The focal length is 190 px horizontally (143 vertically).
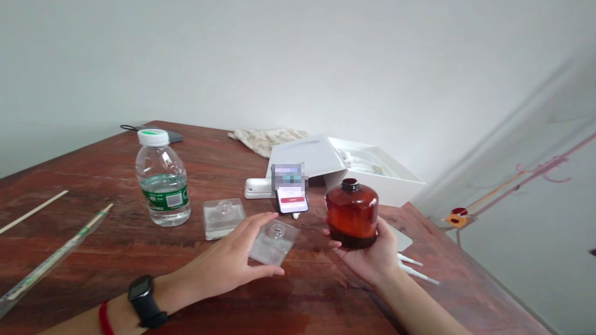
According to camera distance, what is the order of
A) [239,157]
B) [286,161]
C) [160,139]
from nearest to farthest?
[160,139] → [286,161] → [239,157]

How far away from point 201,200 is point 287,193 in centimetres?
19.0

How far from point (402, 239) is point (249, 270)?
33.0 cm

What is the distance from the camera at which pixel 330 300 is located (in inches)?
10.66

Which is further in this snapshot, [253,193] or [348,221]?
[253,193]

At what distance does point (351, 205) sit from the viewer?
26.4 centimetres

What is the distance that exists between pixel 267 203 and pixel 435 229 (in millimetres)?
446

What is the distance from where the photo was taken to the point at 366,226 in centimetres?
28.4

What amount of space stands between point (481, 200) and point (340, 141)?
3.269ft

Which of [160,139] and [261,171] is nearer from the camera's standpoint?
[160,139]

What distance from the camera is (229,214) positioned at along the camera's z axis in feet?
1.098

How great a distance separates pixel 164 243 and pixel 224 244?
5.16 inches

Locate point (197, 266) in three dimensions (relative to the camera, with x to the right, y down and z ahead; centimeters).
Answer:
(-11.9, 15.6, 21.0)

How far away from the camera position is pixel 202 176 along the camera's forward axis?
50.2cm

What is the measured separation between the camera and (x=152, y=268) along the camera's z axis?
0.817 feet

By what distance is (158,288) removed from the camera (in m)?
0.181

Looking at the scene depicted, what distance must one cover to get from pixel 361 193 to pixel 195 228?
302 mm

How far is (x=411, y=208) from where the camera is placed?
0.579 m

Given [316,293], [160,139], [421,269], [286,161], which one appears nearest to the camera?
[160,139]

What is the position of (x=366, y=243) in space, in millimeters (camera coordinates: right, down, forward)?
(106, 158, 297)

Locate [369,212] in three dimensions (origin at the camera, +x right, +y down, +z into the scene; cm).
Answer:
(9.9, 8.3, 26.9)

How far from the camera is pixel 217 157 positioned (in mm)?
628
